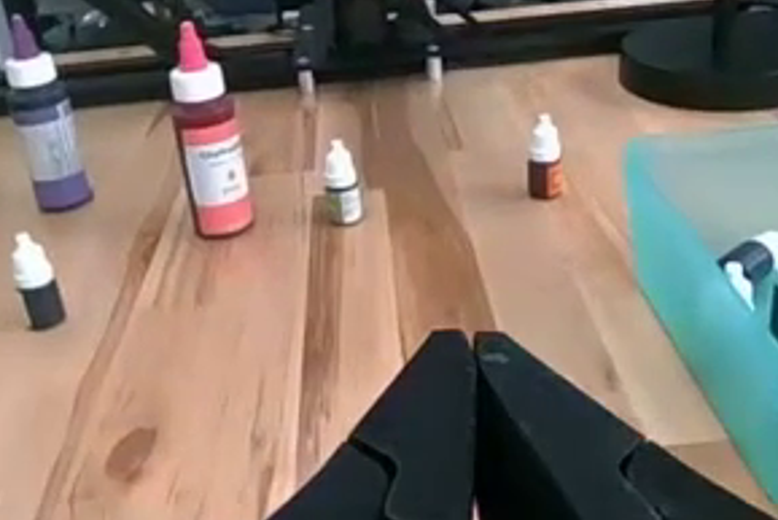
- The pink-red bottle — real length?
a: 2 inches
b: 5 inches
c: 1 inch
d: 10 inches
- b
